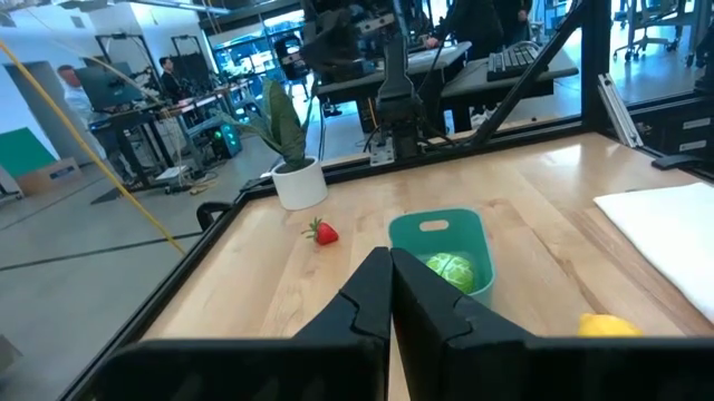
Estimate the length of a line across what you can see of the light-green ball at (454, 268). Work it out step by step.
True span ≈ 4.4 cm
Edges: (436, 255), (473, 282)
Span in pixels = sqrt((473 - 436)^2 + (282 - 255)^2) = 46 px
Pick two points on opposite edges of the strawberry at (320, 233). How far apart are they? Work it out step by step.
True span ≈ 4.0 cm
Edges: (310, 224), (330, 242)
Span in pixels = sqrt((330 - 310)^2 + (242 - 224)^2) = 27 px
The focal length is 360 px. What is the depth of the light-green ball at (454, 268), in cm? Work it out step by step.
Depth = focal length * true span / span in pixels = 360 * 4.4 / 46 = 34.4 cm
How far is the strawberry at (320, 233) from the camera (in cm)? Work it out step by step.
Depth = focal length * true span / span in pixels = 360 * 4.0 / 27 = 53.3 cm
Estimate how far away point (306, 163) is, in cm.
70.4
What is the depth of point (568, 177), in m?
0.550
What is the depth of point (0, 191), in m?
4.668
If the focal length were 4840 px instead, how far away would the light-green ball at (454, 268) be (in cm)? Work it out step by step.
Depth = focal length * true span / span in pixels = 4840 * 4.4 / 46 = 463.0 cm
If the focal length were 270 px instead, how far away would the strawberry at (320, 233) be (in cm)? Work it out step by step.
Depth = focal length * true span / span in pixels = 270 * 4.0 / 27 = 40.0 cm
